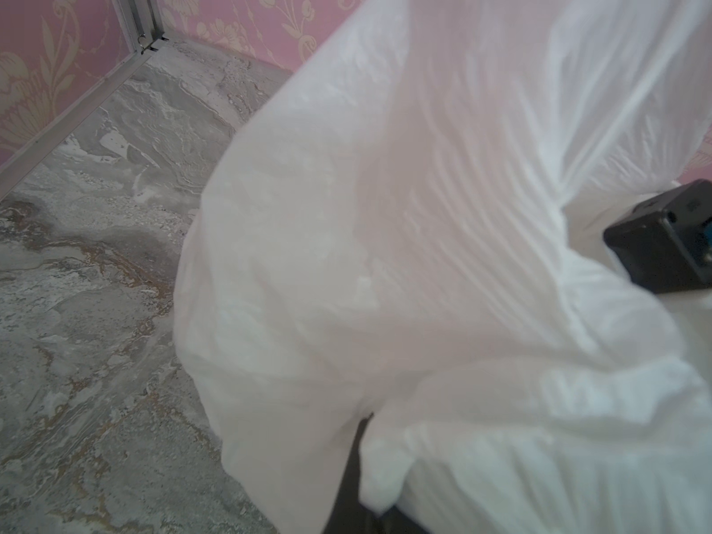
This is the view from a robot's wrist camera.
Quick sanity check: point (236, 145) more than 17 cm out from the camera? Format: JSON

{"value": false}

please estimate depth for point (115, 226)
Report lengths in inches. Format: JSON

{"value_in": 10.6}

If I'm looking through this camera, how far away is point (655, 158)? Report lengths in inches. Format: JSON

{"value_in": 3.8}

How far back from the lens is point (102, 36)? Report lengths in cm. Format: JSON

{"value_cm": 39.7}

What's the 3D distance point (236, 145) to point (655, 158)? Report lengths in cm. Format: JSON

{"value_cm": 13.4}

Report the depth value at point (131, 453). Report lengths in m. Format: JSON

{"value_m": 0.199}

